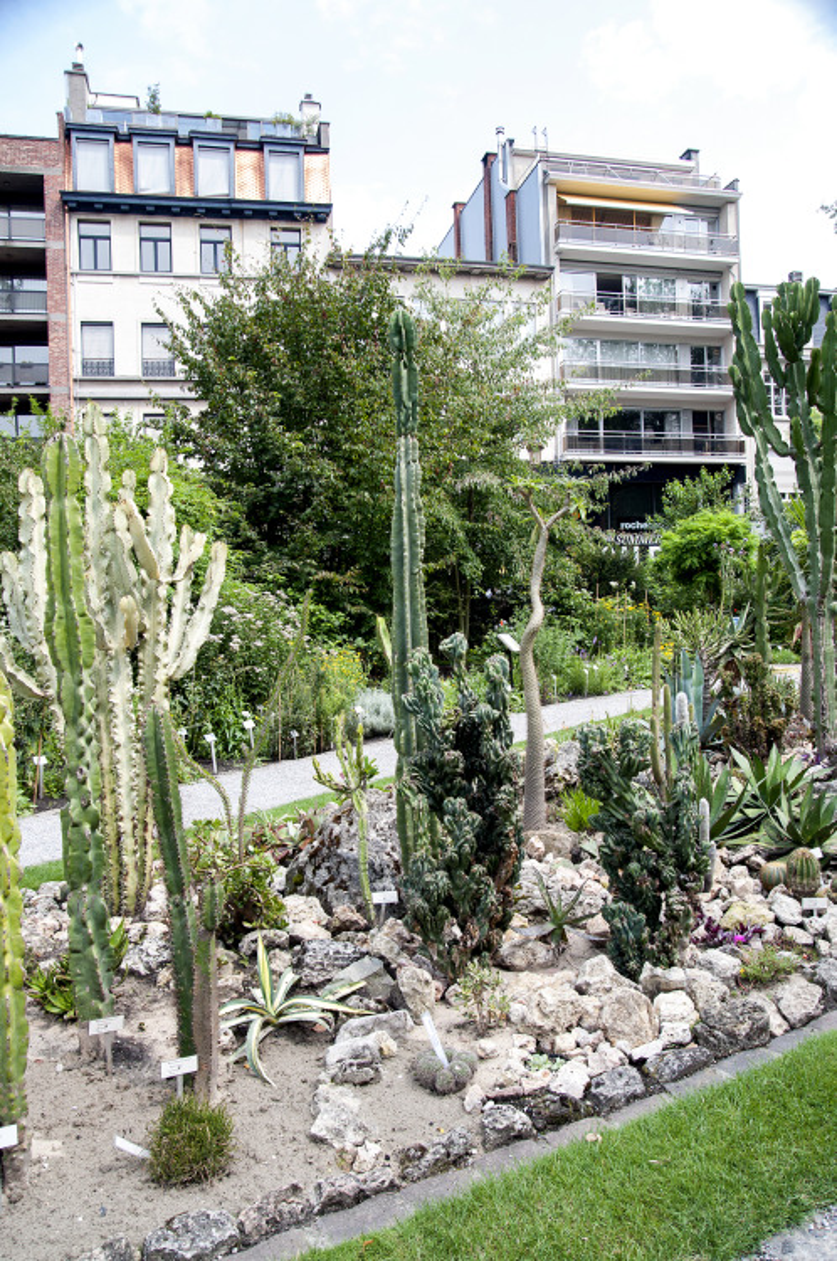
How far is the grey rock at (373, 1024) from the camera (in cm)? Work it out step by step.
Edges: (336, 1035), (413, 1023)
Real size ~ 30.2 cm
Size in pixels = sqrt((413 - 336)**2 + (1035 - 1023)**2) = 78 px
Focal length ~ 890 px
Depth = focal length * real size / size in pixels = 890 * 30.2 / 78 = 344.6 cm
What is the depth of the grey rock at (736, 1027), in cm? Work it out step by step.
Edges: (694, 1027), (770, 1027)
Real size ~ 28.0 cm
Size in pixels = 770 - 694 = 76 px
Depth = focal length * real size / size in pixels = 890 * 28.0 / 76 = 327.9 cm
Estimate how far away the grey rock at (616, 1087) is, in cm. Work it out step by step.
Edges: (589, 1102), (640, 1075)
Real size ~ 19.5 cm
Size in pixels = sqrt((640 - 589)**2 + (1102 - 1075)**2) = 58 px
Depth = focal length * real size / size in pixels = 890 * 19.5 / 58 = 299.2 cm
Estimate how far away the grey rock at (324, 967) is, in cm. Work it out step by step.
Edges: (299, 987), (366, 952)
Real size ~ 32.1 cm
Size in pixels = sqrt((366 - 299)**2 + (987 - 952)**2) = 76 px
Depth = focal length * real size / size in pixels = 890 * 32.1 / 76 = 375.9 cm
